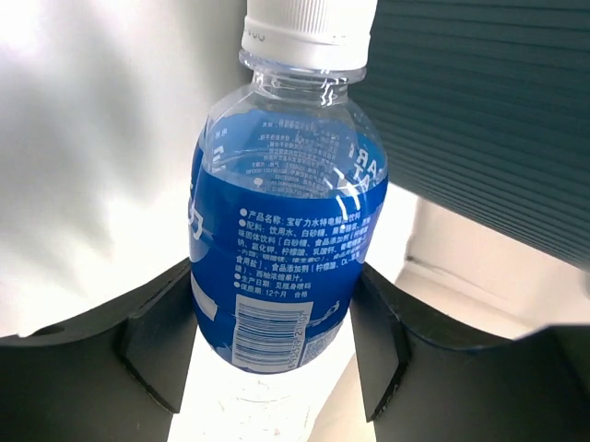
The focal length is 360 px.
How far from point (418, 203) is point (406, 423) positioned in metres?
0.87

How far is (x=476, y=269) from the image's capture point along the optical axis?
928mm

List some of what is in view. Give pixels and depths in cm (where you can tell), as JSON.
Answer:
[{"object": "white cap", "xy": [308, 28], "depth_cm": 8.7}, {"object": "clear plastic bottle", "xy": [277, 238]}]

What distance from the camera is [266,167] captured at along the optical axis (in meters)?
0.09

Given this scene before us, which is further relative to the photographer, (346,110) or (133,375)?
(346,110)

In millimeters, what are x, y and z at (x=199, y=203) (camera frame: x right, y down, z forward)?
(-24, -6, 100)

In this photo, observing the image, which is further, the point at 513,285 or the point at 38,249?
the point at 513,285

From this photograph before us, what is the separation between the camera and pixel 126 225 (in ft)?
0.72

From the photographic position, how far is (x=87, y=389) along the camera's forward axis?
0.183 feet

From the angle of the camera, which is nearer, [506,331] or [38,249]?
[38,249]

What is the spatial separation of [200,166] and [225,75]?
0.546 ft

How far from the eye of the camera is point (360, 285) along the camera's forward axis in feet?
0.36

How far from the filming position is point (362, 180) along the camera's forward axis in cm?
9.5

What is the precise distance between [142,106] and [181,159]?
0.04 m

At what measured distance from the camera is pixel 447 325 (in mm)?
79

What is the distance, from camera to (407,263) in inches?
42.50

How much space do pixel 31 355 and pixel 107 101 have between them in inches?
6.65

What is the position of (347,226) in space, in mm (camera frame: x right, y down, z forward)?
(16, 1, 97)
